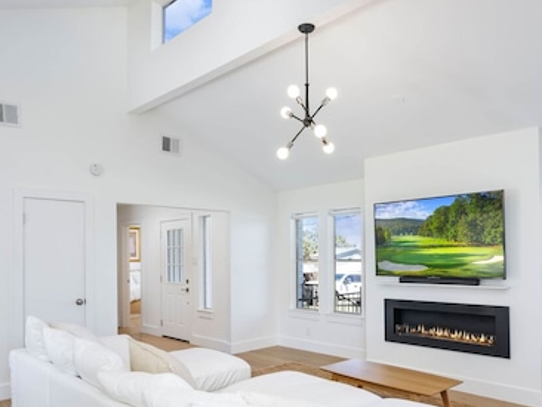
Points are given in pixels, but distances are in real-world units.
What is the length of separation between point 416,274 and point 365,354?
1487mm

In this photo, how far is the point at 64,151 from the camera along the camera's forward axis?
5.27 metres

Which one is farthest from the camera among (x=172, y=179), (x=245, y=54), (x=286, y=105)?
(x=172, y=179)

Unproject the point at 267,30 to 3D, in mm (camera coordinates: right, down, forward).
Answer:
(-18, -1369, 3947)

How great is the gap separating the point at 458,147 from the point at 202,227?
4082 mm

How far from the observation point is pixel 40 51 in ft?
16.9

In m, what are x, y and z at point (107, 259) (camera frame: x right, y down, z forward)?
(-1.84, 0.66, 5.44)

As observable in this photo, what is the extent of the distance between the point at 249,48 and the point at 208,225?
12.0 ft

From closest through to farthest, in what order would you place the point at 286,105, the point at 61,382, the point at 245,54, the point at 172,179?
the point at 61,382
the point at 245,54
the point at 286,105
the point at 172,179

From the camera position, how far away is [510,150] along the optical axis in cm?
440

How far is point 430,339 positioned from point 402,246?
1.04 metres

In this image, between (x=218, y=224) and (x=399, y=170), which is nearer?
(x=399, y=170)

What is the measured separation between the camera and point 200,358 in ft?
11.7

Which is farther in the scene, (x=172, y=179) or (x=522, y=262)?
(x=172, y=179)

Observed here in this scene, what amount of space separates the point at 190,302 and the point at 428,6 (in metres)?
5.51

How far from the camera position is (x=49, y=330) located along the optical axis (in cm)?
317

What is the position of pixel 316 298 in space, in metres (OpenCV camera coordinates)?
(0.67, 1.40, 6.78)

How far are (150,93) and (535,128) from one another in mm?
3897

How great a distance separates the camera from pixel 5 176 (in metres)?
4.87

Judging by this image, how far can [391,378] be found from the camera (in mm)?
3658

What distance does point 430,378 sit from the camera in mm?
3701

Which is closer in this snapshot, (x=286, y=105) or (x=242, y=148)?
(x=286, y=105)

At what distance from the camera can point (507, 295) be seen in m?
4.31
